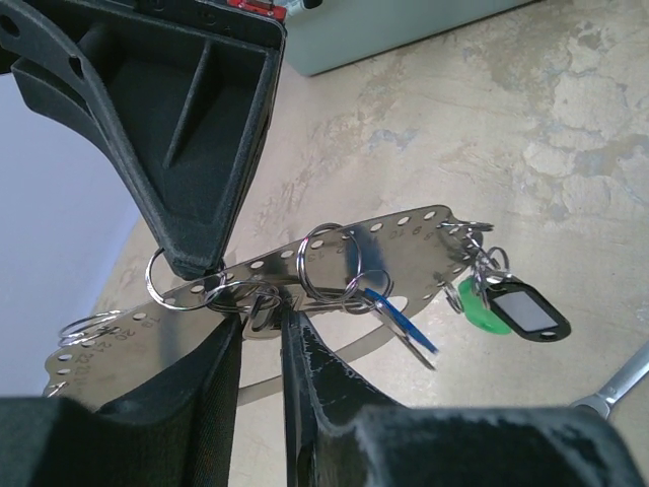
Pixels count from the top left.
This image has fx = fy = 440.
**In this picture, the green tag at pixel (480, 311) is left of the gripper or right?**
From what I can see, right.

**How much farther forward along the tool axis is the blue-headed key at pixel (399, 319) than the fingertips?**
The blue-headed key at pixel (399, 319) is 0.3 inches ahead.

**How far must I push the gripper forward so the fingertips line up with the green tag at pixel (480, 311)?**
Still 0.5 inches.

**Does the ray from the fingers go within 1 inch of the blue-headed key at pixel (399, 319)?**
No

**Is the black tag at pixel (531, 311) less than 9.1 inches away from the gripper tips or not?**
Yes

